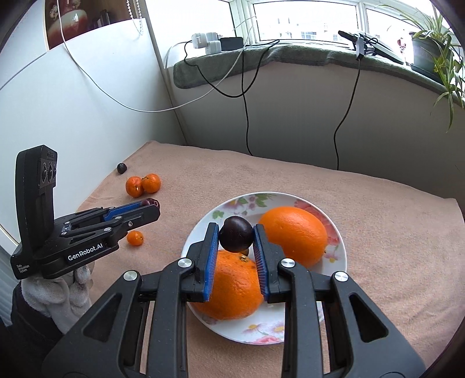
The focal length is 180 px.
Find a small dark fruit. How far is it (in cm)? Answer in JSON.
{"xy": [236, 233], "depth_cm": 10.8}
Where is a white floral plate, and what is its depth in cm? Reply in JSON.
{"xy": [262, 328], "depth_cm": 12.3}
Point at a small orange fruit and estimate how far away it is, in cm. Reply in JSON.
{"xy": [150, 183], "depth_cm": 30.8}
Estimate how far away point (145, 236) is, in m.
0.25
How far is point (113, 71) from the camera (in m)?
0.31
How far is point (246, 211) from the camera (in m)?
0.23
